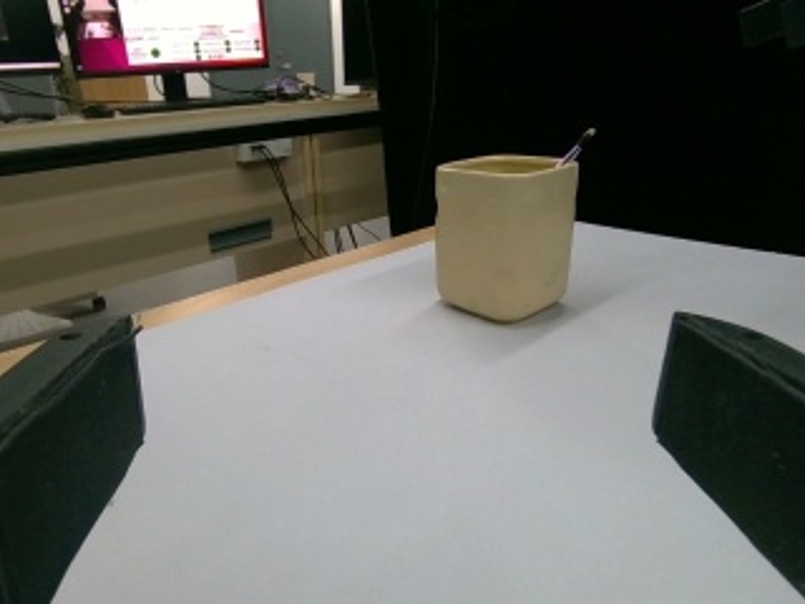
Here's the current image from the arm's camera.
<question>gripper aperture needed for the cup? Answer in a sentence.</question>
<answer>For the cup, the width is 3.9 inches.</answer>
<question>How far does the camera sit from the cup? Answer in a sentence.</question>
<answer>From the lens, the cup is about 14.4 inches away.</answer>
